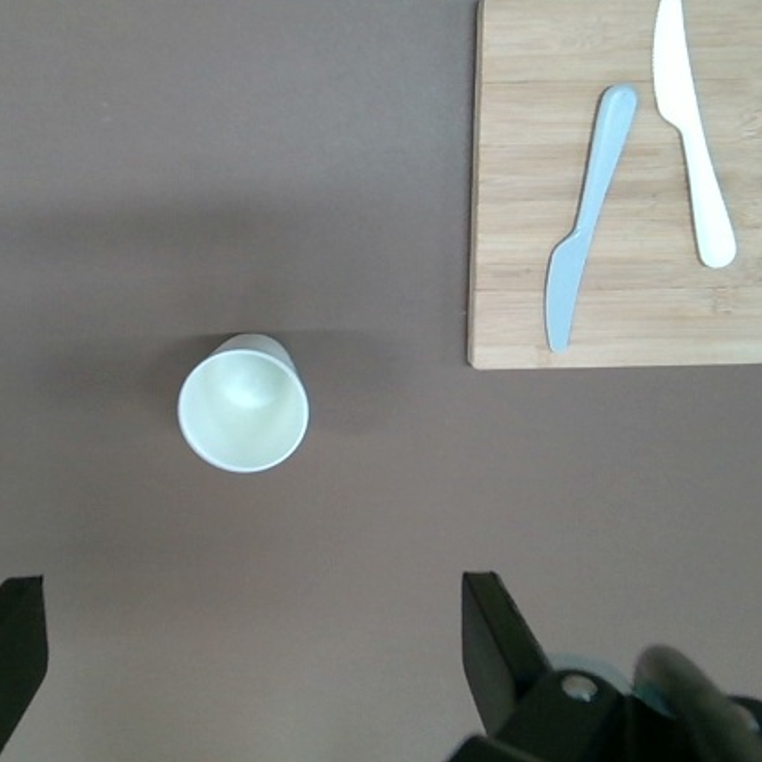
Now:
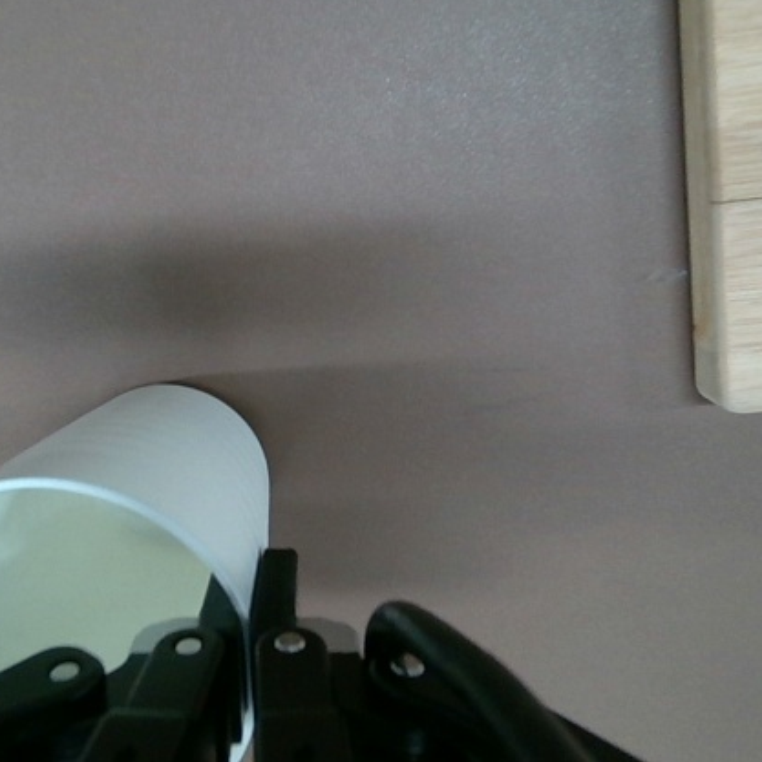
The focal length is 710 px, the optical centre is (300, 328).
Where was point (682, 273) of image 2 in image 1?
[464, 309]
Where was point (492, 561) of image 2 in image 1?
[380, 419]
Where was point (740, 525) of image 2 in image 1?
[480, 412]
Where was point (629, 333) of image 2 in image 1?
[442, 330]
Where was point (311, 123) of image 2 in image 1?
[327, 235]
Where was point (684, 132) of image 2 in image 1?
[469, 255]
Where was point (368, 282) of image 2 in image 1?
[342, 299]
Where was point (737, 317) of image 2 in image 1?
[478, 328]
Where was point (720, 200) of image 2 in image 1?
[476, 284]
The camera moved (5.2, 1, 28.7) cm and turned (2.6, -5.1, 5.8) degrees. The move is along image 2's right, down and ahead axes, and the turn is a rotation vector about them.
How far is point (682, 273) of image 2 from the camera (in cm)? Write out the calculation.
In image 1: (464, 309)
Lens distortion: small
Corrected for the turn = (464, 309) rotated by (-2.6, 5.1, -5.8) degrees = (531, 321)
Parallax in x = 531 − 682 = -151 px
Pixels from centre = 531 − 300 = 231 px
Depth = (focal length × move right − pixels from centre × move ahead) / parallax = (710 × 5.2 − 231 × 28.7) / (-151) = (3692 − 6629.7) / (-151) = -2937.7 / (-151) = 19.5 cm
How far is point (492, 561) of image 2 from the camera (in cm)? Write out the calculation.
In image 1: (380, 419)
Lens distortion: small
Corrected for the turn = (380, 419) rotated by (-2.6, 5.1, -5.8) degrees = (456, 442)
Parallax in y = 442 − 561 = -119 px
Pixels from centre = 442 − 328 = 114 px
Depth = (focal length × move down − pixels from centre × move ahead) / parallax = (710 × 1 − 114 × 28.7) / (-119) = (710 − 3271.8) / (-119) = -2561.8 / (-119) = 21.5 cm
